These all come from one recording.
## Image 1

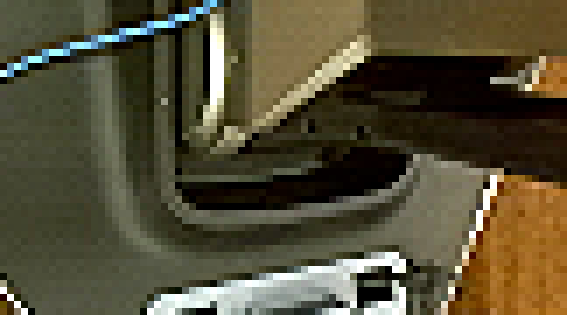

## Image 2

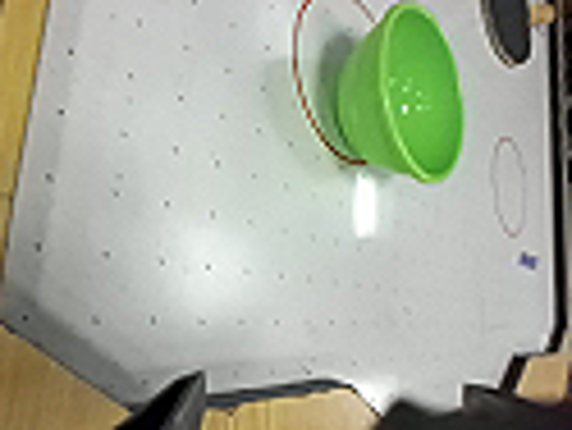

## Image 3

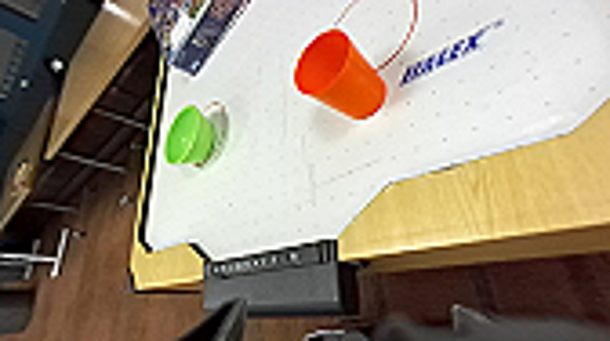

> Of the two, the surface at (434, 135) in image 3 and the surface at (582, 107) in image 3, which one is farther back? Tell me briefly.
The surface at (434, 135) in image 3 is further away.
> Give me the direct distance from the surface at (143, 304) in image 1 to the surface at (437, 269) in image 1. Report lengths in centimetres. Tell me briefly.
They're about 25.6 cm apart.
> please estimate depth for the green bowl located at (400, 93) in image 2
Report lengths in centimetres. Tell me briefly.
About 31.4 cm.
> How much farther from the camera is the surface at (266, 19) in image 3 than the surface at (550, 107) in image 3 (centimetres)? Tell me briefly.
Roughly 33.5 cm farther from the camera.
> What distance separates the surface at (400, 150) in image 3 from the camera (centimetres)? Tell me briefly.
It's 32.4 cm away.
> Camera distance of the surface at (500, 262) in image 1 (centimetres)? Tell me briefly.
Around 107.3 cm.
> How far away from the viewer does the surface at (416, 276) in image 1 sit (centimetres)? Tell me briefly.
Its depth is about 52.9 cm.
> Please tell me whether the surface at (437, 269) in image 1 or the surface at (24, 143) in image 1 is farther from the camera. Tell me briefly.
The surface at (437, 269) in image 1, I'd say.
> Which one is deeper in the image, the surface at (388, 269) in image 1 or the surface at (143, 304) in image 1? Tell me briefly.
I'd go with the surface at (388, 269) in image 1.
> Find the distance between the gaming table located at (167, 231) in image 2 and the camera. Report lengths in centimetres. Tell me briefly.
The gaming table located at (167, 231) in image 2 sits about 19.1 cm away.
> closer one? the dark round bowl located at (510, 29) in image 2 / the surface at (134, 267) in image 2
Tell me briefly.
The nearer one is the surface at (134, 267) in image 2.
